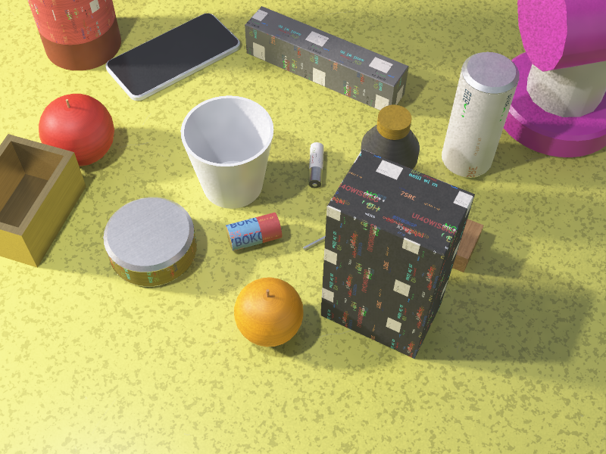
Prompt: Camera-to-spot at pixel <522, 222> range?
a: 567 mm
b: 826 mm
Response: b

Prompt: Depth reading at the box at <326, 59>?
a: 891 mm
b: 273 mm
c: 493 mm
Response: a

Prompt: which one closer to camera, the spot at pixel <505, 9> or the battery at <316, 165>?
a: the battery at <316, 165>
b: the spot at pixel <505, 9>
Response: a

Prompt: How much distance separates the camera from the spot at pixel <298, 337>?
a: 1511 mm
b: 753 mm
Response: b

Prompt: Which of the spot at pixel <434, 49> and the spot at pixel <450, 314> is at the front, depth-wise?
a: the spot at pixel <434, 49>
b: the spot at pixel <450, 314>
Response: b

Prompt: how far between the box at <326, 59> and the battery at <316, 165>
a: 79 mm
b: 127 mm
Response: b

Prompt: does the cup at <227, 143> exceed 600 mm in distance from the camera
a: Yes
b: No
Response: a

